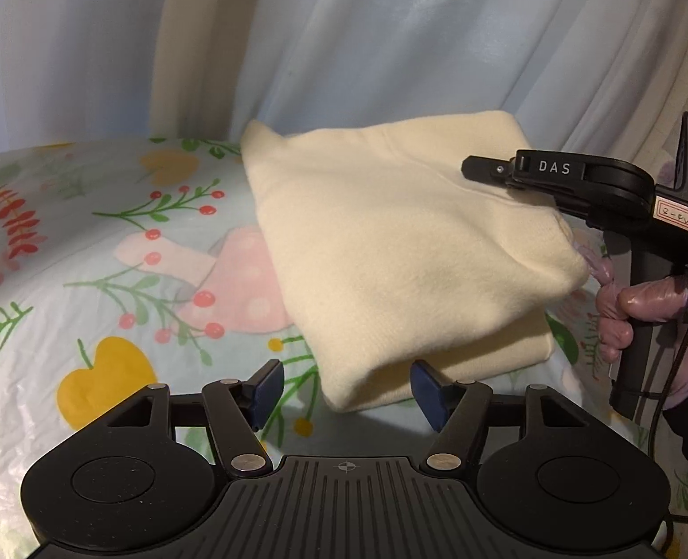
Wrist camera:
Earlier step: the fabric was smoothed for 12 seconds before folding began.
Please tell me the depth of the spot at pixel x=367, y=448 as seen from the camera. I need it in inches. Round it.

6

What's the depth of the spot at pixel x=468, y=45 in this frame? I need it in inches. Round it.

13

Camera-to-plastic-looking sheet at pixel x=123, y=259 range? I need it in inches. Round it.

8

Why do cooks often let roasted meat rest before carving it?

Resting helps the meat hold on to more of its juices when it is cut.

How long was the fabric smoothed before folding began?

12 seconds

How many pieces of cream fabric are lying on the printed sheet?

There is one piece of cream fabric.

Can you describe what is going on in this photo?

A piece of cream-coloured fabric lies loosely folded on a surface covered with a colourful printed sheet. A black gripper is at the bottom of the view, and a gloved hand holds another black device at the right. Pale curtains hang in the background.

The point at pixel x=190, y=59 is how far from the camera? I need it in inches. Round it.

10

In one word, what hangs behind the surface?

Curtains

